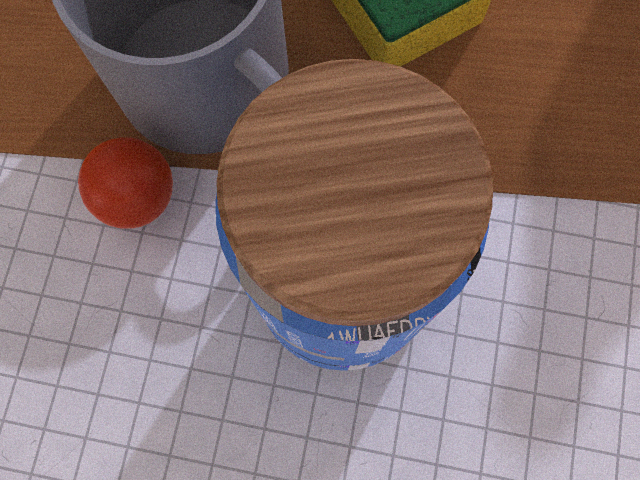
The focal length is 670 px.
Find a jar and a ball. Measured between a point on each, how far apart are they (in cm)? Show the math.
Jar: at (352, 208), depth ≈ 17.9 cm
Ball: at (125, 183), depth ≈ 29.4 cm
Gap in the image plane ≈ 9.6 cm
Depth gap = 29.4 - 17.9 = 11.5 cm
Straight-line distance = √(gap in the image plane² + depth gap²) = √(9.6² + 11.5²) = 15.0 cm
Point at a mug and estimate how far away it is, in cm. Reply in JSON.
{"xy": [189, 84], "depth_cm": 27.2}
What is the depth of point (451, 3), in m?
0.32
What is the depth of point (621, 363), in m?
0.31
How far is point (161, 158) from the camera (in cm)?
31.0
